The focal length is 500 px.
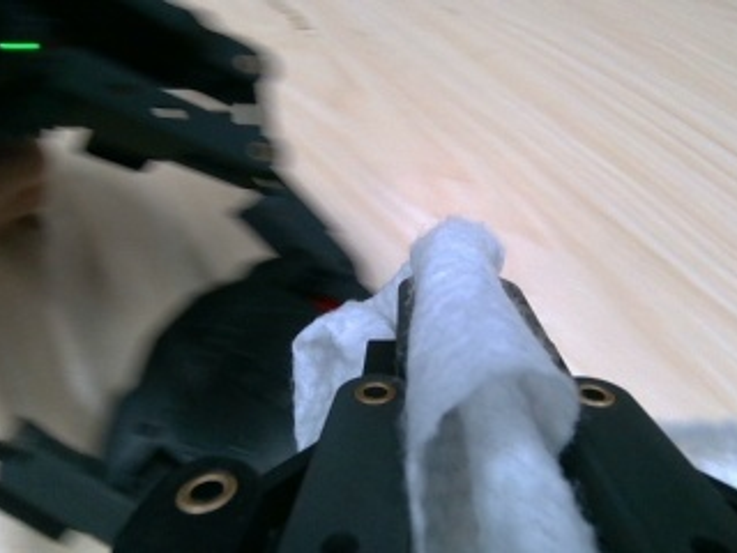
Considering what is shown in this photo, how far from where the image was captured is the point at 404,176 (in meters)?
0.201

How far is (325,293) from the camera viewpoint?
0.128 m

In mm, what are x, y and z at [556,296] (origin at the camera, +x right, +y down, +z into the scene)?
(64, 7, 166)

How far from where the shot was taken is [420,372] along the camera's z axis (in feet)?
0.240

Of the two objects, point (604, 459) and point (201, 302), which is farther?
point (201, 302)

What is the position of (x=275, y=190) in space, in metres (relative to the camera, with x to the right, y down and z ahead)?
(-0.024, -0.022, 0.131)

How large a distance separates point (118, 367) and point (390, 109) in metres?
0.153

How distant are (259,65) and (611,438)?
11.6 centimetres

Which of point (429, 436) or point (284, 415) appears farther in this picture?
point (284, 415)

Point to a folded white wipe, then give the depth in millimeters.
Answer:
[468, 392], 66 millimeters

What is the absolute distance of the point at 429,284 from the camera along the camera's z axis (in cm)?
8.5

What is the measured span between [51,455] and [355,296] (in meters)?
0.070

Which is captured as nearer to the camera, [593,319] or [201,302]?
[201,302]

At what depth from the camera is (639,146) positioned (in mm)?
214

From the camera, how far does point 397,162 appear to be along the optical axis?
0.206 meters

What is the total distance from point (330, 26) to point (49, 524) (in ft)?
0.838

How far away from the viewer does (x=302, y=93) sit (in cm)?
23.5

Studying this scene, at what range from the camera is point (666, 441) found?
6.0cm
